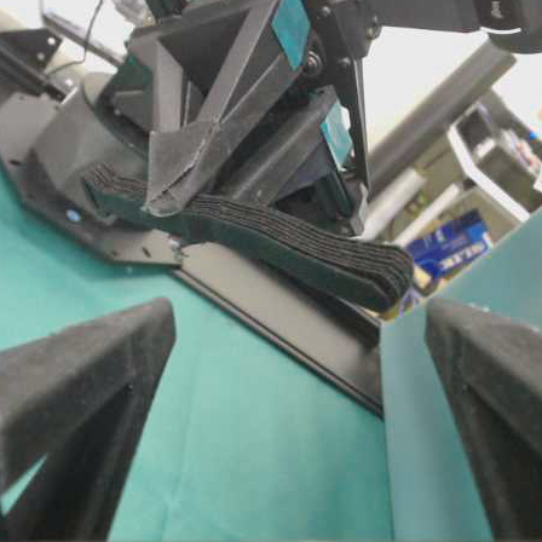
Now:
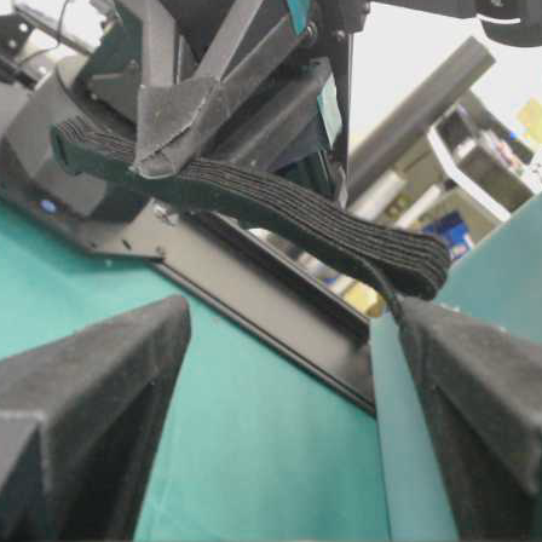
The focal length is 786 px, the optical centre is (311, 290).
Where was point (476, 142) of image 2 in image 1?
[495, 141]
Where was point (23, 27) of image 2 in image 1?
[51, 40]
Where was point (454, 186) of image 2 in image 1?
[473, 186]
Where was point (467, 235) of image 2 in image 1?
[486, 234]
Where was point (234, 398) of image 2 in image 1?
[246, 399]
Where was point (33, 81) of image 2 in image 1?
[60, 93]
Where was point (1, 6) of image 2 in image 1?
[31, 15]
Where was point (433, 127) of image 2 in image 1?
[453, 126]
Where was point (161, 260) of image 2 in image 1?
[179, 267]
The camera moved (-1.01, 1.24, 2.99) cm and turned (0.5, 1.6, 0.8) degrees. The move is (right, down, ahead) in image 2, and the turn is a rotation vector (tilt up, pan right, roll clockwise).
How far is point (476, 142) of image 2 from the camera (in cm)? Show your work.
Same point in image 1: (495, 141)
Lens distortion: small
With the camera's turn undone = (495, 141) rotated by (-0.5, -1.6, -0.8) degrees = (470, 147)
Disparity in x = 470 − 476 = -6 px, too small to triangulate
Depth by eye ≈ 240.2 cm
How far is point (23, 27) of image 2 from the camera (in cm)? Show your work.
Same point in image 1: (51, 40)
Lens distortion: small
With the camera's turn undone = (51, 40) rotated by (-0.5, -1.6, -0.8) degrees = (24, 49)
Disparity in y = 49 − 27 = 22 px
Pixels from centre = 49 − 290 = -241 px
Depth = (focal length × move down − pixels from centre × move ahead) ÷ disparity = (786 × 1.24 − (-241) × 2.99) ÷ 22 = (974.64 − (-720.59)) ÷ 22 = 1695.23 ÷ 22 = 77.1 cm
